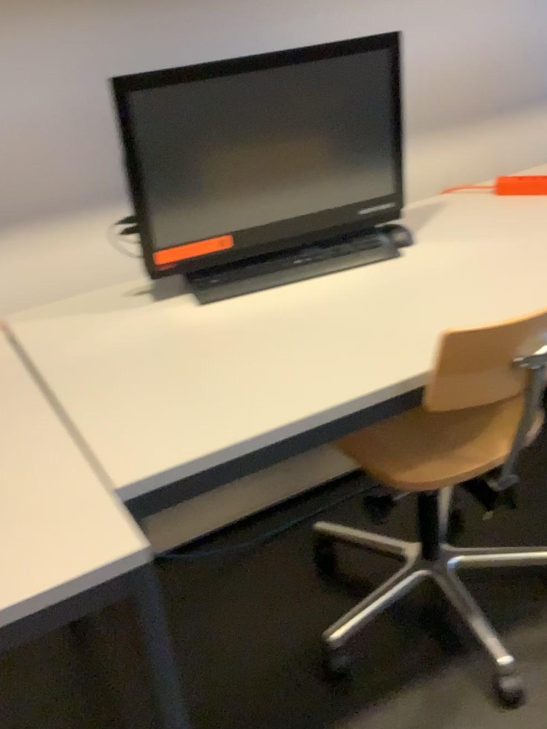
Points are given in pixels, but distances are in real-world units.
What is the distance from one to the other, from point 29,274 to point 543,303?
1.11 m

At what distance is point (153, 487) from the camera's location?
4.09 ft

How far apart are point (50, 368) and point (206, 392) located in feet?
1.01

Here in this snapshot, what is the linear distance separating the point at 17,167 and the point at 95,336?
1.60 feet

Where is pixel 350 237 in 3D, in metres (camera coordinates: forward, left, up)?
(1.88, -0.17, 0.27)

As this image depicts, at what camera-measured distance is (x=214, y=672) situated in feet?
6.09

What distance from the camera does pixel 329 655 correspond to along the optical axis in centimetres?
186

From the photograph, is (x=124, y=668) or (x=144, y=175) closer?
(x=144, y=175)

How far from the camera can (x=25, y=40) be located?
5.85ft

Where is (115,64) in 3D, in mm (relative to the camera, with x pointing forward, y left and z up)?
(1876, 338, 644)

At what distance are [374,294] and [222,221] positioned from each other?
1.11 feet

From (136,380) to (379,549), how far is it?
87cm

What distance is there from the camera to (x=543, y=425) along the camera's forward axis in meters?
2.48

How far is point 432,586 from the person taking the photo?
1.97 m

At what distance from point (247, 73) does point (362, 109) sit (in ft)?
0.87

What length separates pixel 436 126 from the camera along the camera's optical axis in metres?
2.33

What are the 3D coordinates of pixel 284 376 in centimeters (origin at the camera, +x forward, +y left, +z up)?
(143, -2, -2)

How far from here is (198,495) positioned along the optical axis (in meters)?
2.28

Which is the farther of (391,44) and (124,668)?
(124,668)

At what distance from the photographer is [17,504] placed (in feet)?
3.97
